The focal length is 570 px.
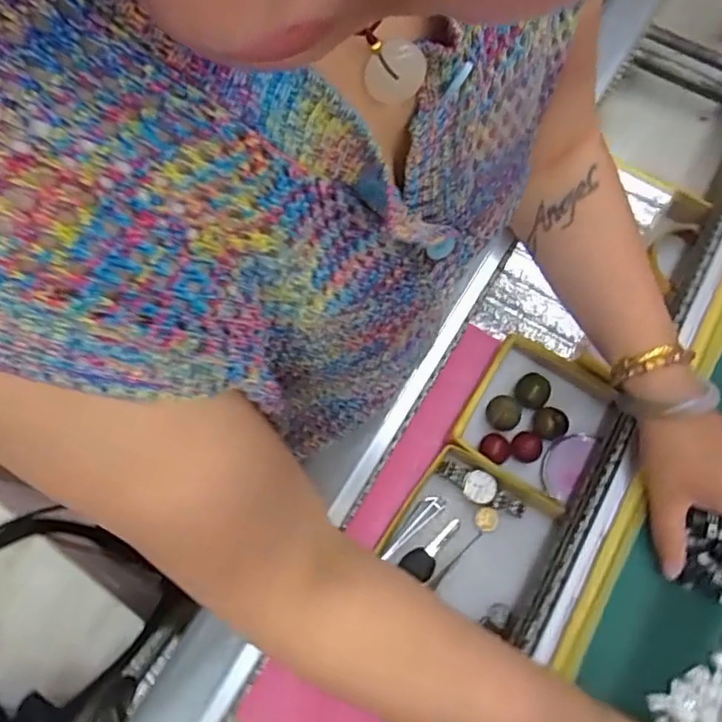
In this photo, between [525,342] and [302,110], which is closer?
[302,110]

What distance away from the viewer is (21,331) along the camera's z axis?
161 millimetres

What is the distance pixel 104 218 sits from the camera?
0.531ft

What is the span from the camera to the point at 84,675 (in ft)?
1.763

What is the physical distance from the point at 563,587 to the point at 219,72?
366 millimetres

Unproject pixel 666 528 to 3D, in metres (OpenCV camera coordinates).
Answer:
(0.203, 0.112, 0.377)

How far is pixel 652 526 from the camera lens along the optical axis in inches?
15.08

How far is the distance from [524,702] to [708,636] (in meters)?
0.141

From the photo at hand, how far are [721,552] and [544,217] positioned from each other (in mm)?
261

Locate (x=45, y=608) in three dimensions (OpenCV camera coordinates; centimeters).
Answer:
(-31.3, 24.6, 56.2)

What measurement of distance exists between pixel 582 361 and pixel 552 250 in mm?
119

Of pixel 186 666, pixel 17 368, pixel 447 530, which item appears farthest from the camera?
pixel 447 530

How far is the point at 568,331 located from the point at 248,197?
437 mm

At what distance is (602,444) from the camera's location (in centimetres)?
46.7

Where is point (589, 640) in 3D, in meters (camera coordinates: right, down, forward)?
(0.146, 0.178, 0.361)

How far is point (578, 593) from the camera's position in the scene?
1.239 feet

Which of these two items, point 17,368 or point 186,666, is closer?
point 17,368

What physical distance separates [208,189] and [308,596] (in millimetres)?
203

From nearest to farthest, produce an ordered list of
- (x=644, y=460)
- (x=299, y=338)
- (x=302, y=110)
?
1. (x=302, y=110)
2. (x=299, y=338)
3. (x=644, y=460)

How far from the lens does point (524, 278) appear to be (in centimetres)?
57.4

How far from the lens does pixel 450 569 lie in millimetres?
456

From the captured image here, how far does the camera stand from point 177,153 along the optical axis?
0.173 metres
